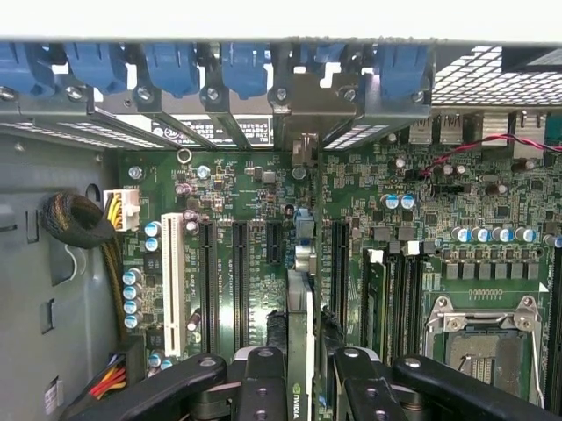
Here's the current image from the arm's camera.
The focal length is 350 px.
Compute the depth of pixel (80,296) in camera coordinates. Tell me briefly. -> Approximately 7.2 inches.
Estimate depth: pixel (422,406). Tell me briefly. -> Roughly 3.7 inches from the viewpoint.
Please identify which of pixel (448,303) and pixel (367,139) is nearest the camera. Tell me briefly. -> Closer: pixel (367,139)
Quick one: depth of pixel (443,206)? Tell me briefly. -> 8.5 inches.
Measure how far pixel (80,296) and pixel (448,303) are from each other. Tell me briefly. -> 8.6 inches
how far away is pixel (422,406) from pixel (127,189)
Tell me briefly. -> About 6.9 inches, straight-line.
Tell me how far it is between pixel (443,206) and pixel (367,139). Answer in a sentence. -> It comes to 3.4 inches.
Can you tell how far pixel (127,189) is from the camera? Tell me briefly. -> 7.8 inches.
